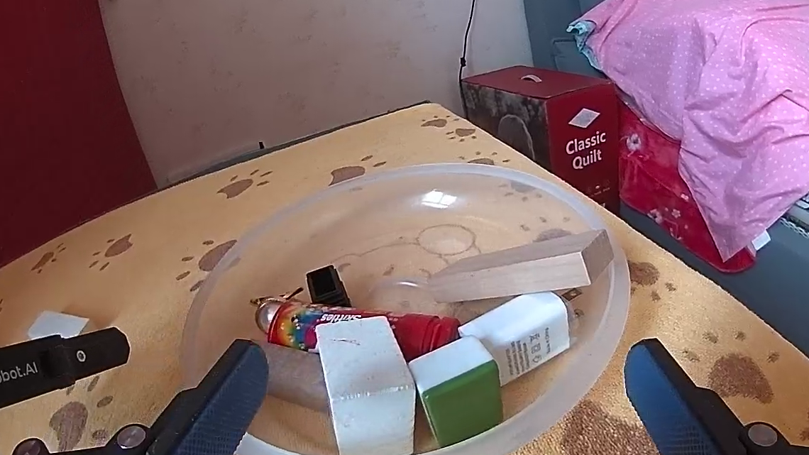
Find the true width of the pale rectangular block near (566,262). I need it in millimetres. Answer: Around 21 mm across.
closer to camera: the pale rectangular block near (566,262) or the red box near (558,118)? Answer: I'd say the pale rectangular block.
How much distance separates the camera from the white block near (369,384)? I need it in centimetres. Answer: 14.0 cm.
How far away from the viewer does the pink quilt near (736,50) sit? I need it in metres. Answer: 0.815 m or so.
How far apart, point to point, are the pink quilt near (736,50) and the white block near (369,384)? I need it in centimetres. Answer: Just about 107.2 cm.
